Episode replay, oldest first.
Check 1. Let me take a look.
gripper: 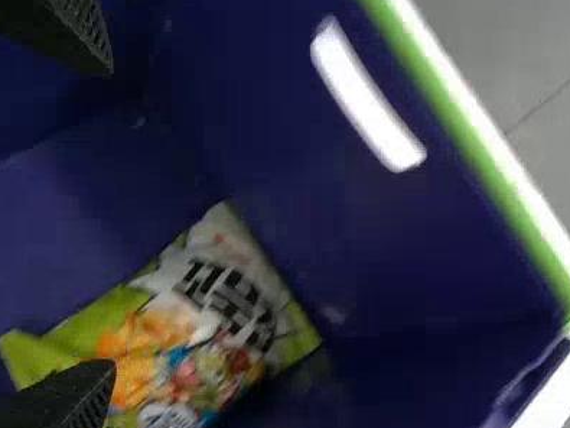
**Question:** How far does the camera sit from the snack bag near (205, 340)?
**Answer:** roughly 19.3 in

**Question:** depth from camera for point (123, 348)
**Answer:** roughly 18.6 in

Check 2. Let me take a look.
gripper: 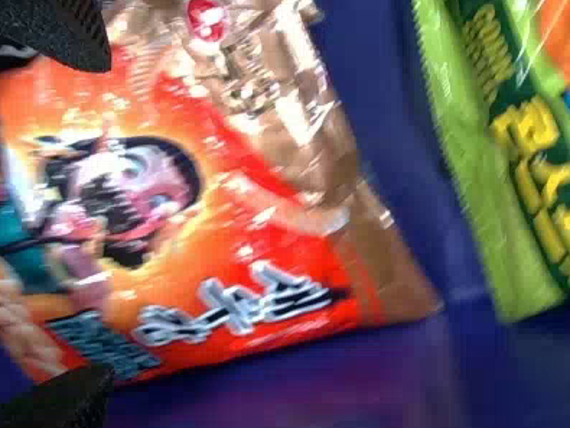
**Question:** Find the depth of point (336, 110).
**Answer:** roughly 8.2 in

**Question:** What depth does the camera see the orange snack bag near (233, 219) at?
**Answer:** roughly 8.8 in

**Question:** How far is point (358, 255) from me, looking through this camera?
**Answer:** roughly 9.0 in

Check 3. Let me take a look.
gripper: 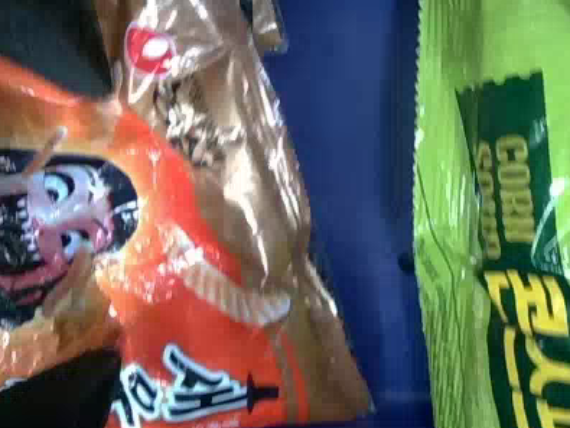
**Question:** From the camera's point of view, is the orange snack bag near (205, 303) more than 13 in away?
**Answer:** nope

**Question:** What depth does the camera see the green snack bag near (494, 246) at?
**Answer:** roughly 5.4 in

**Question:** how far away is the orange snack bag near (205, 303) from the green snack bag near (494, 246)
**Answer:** roughly 3.5 in

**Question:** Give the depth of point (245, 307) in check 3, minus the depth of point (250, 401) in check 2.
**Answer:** -2.5 in

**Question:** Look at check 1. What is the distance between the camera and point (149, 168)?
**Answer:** roughly 22.3 in

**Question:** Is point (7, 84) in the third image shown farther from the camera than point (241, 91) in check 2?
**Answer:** nope

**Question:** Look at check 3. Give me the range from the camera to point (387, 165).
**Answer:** roughly 7.1 in

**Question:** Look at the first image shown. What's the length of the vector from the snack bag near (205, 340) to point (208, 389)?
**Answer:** roughly 1.6 in

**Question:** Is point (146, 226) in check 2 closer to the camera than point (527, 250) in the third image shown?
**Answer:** nope

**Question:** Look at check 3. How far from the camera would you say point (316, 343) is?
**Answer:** roughly 7.4 in

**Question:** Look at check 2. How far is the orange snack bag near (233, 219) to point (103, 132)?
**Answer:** roughly 2.3 in

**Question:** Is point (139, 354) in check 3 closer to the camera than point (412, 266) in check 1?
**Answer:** yep

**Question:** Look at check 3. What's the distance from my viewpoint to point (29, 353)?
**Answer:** roughly 7.3 in

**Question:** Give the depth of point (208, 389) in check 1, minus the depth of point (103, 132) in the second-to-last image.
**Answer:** 10.3 in

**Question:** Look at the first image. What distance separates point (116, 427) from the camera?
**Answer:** roughly 17.6 in

